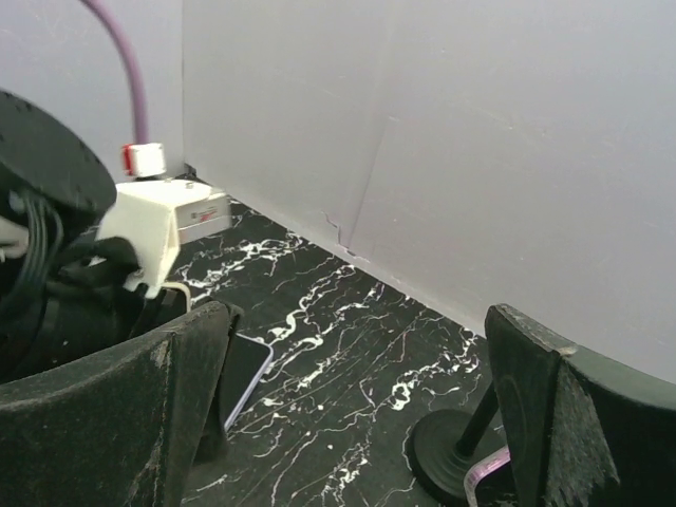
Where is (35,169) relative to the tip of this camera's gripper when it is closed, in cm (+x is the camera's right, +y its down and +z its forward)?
(-10.9, -4.8, 1.6)

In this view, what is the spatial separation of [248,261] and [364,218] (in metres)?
0.191

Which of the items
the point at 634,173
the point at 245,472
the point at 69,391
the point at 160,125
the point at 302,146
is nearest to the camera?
the point at 69,391

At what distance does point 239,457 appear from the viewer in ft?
1.451

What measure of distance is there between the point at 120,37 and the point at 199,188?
1.928ft

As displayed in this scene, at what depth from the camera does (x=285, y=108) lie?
745mm

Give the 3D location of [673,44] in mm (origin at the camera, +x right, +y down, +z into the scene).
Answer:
(345, -215, 440)

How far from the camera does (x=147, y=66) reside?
781 mm

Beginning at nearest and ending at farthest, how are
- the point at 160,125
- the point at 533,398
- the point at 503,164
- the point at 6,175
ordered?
the point at 533,398, the point at 6,175, the point at 503,164, the point at 160,125

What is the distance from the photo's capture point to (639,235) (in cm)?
51.5

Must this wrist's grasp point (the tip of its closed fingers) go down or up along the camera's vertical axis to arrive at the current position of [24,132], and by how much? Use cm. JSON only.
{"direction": "up", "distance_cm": 6.2}

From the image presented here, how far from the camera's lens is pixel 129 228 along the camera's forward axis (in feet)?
0.822

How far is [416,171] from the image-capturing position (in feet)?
2.143

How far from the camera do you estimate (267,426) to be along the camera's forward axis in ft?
1.560

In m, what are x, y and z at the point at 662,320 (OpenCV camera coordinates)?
(0.404, 0.084, 0.532)

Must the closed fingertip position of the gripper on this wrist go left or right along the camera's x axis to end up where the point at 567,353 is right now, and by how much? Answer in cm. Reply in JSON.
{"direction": "right", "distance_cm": 4.3}

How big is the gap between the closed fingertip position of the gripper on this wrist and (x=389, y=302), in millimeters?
539

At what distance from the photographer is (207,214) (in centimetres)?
27.7

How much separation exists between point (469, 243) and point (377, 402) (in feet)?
0.866

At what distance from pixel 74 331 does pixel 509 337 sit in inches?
7.81

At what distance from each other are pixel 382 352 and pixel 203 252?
30.8cm

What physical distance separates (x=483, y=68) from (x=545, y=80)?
78 mm

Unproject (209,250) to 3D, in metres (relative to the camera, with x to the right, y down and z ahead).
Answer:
(-0.191, -0.004, 0.707)

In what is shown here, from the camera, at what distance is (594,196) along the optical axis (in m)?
0.530

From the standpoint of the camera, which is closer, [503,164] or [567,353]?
[567,353]

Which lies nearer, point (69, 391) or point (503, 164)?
point (69, 391)

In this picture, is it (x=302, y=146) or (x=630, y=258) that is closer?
(x=630, y=258)
